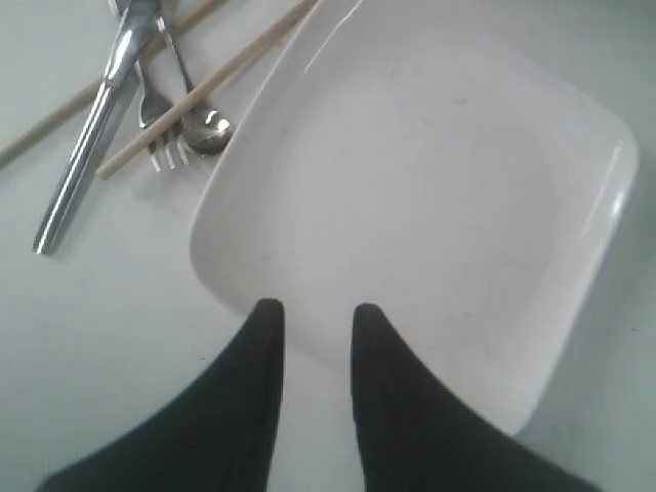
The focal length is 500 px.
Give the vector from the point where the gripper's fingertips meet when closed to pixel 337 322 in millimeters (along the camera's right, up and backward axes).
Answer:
(8, -32, -207)

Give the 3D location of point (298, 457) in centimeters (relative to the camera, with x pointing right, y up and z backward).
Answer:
(-1.7, -14.4, -31.3)

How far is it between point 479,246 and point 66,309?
26.8 centimetres

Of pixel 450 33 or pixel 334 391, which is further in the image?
pixel 450 33

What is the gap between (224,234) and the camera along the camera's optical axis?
32.9cm

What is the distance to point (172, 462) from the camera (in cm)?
6.6

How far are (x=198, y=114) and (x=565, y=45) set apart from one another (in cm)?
27.5

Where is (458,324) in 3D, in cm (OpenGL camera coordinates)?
(8.8, -6.7, -33.7)

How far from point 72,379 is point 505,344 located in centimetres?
27.3

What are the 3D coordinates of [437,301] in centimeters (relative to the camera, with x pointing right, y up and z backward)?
(7.4, -5.2, -33.8)

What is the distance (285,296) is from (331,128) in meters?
0.12

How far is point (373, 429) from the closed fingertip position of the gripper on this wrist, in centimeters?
2.4

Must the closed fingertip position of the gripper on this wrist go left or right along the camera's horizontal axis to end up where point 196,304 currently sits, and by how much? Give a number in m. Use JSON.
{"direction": "left", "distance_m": 0.082}

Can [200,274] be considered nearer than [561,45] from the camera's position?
Yes

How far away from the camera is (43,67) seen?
1.088ft

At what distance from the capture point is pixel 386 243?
0.34 meters

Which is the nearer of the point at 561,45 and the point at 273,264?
the point at 273,264

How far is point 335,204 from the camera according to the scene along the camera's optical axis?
341mm

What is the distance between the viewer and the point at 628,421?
1.121 ft

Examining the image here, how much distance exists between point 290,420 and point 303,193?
145 millimetres

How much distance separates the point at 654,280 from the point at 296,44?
29.9 centimetres

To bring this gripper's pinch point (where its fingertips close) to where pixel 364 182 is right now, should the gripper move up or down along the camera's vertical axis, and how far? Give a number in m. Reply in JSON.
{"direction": "up", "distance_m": 0.060}

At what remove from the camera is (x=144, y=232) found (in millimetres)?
323

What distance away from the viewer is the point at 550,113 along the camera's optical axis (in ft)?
1.22

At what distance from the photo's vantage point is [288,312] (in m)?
0.33
